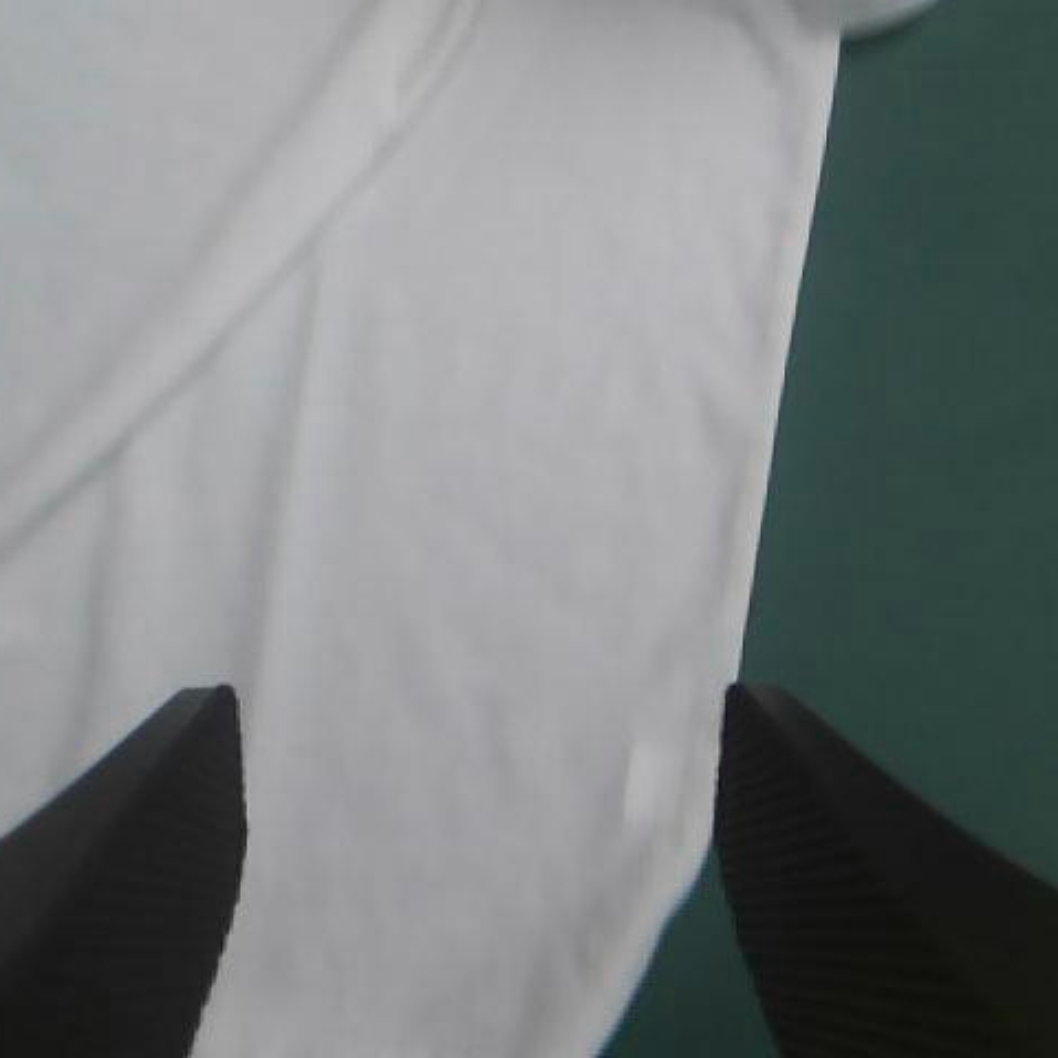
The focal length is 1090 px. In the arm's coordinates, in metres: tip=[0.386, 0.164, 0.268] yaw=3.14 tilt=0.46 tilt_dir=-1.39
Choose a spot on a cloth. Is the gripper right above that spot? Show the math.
Cloth: at (314, 353)
Where the gripper would land: (520, 655)
Error right in the picture: about -0.057 m
Error up in the picture: about 0.081 m
Picture right, in the arm's axes = (cos(yaw), sin(yaw)) = (cos(3.14), sin(3.14)) = (-1.000, 0.002)
Picture up, in the arm's axes = (-sin(yaw), cos(yaw)) = (-0.002, -1.000)
Move = error right * picture right + error up * picture up = -0.057 * (-1.000, 0.002) + 0.081 * (-0.002, -1.000) = (0.057, -0.081) m
Goal = tip + move = (0.386, 0.164) + (0.057, -0.081) = (0.443, 0.083) m
Length of the move = sqrt(0.057^2 + (-0.081)^2) = 0.099 m
Lined up (within 0.02 m)? 0.099 >= 0.02, so no
